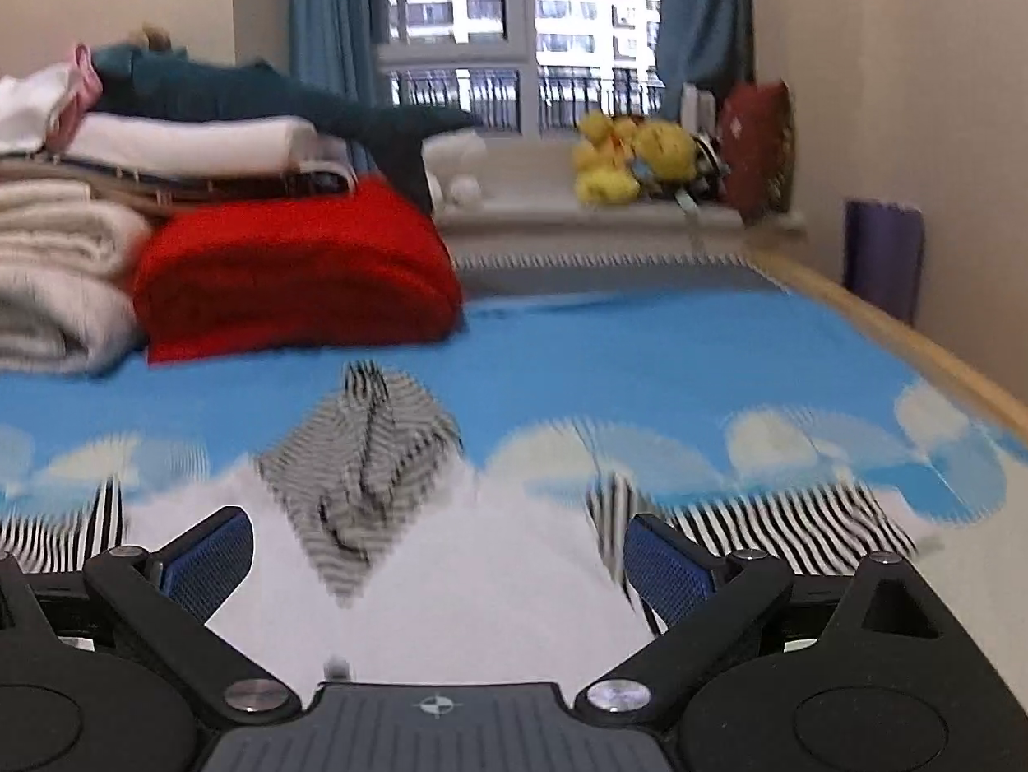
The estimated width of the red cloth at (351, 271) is 25.0 cm.
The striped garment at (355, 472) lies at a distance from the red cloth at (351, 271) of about 41.5 cm.
